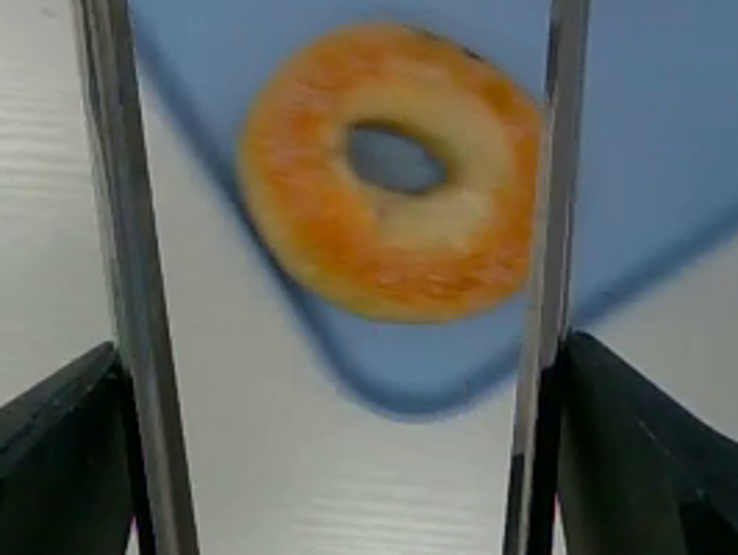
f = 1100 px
* **the spot at (x=220, y=184) depth (from camera):** 0.34 m
* **the spot at (x=392, y=389) z-depth:** 0.35 m
* **the spot at (x=725, y=217) farther than the spot at (x=595, y=398) by:** 0.22 m
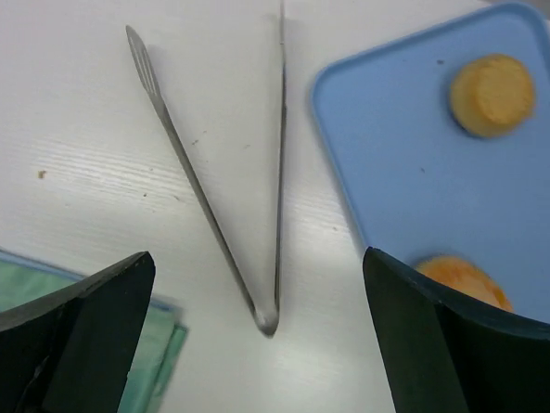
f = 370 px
* **the spot at (x=500, y=410) depth (from camera):** 0.06 m
* **the spot at (x=39, y=368) z-depth:** 0.08 m
